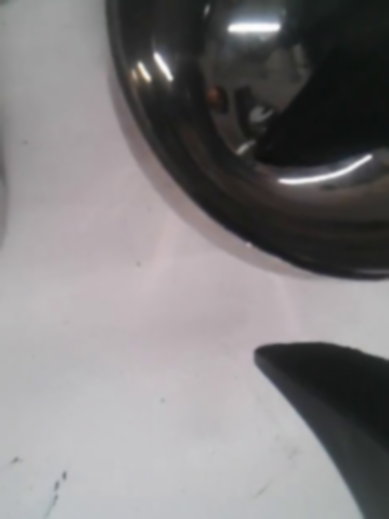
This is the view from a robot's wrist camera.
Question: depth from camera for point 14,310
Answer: 13.3 centimetres

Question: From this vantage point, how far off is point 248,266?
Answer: 15.0 centimetres

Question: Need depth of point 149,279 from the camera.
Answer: 14.2 centimetres

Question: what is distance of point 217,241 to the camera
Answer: 14.8 centimetres

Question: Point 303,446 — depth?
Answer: 14.5 centimetres

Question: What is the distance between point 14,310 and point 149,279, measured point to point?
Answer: 4.6 centimetres

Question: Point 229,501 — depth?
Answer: 14.0 centimetres

